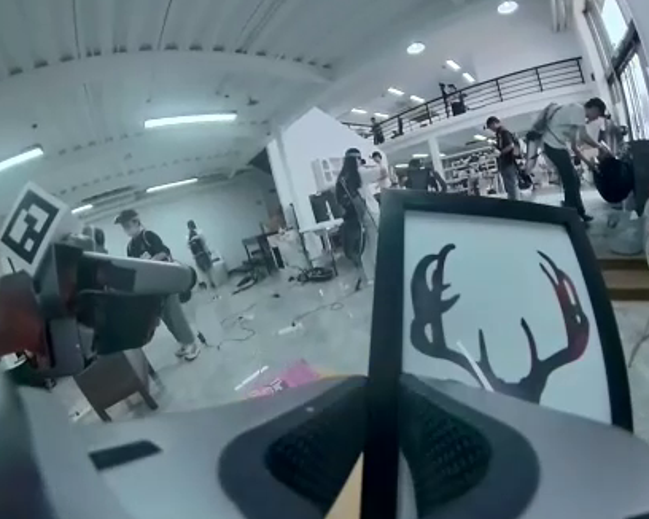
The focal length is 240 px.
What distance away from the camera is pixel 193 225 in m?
5.35

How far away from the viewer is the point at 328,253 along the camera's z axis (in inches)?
166.73

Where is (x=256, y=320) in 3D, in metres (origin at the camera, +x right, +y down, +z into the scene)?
(-0.826, 0.729, 2.888)

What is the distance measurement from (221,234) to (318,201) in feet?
9.54

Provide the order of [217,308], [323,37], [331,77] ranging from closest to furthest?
[323,37] → [331,77] → [217,308]

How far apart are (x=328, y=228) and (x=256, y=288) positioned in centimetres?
170.6

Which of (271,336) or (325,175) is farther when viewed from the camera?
(325,175)

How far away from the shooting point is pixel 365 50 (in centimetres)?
234.7

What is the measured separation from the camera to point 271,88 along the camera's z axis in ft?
10.09

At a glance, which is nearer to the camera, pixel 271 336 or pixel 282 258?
pixel 271 336

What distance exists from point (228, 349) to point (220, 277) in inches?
148.88

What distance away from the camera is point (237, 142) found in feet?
15.63

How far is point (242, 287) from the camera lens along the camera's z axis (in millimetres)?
4709

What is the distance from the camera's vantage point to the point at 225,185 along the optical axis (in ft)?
18.88

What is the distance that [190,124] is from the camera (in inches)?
136.26

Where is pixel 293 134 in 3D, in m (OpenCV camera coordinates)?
(-0.677, -2.411, 4.436)

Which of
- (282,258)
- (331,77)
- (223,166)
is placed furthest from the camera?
(223,166)

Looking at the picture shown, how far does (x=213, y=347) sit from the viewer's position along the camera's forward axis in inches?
99.15

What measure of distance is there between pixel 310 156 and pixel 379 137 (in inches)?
110.12

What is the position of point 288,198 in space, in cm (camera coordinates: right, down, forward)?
(-76.8, -127.0, 500.8)

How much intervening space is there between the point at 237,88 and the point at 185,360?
3.36 metres

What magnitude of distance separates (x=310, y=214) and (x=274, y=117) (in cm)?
190.7

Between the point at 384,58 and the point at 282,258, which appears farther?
the point at 282,258
